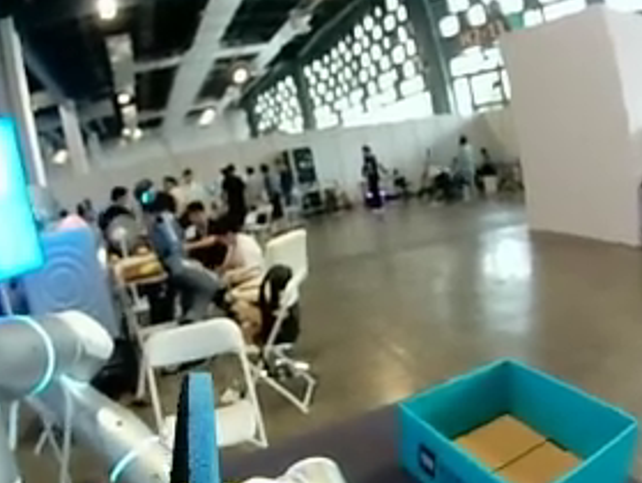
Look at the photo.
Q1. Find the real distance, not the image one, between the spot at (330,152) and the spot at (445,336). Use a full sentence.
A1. The direct distance between the spot at (330,152) and the spot at (445,336) works out to 5.42 meters.

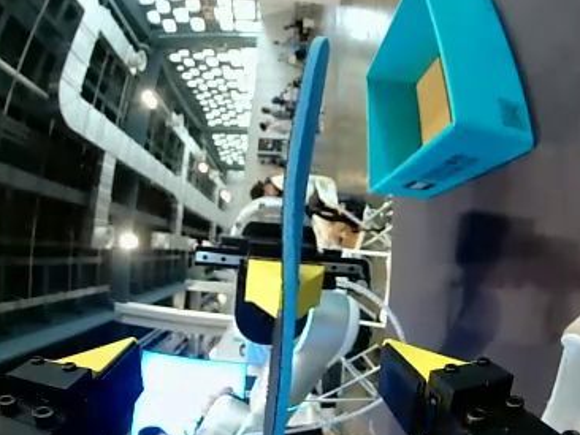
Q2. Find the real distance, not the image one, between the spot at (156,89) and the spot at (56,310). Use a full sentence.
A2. The direct distance between the spot at (156,89) and the spot at (56,310) works out to 5.37 meters.

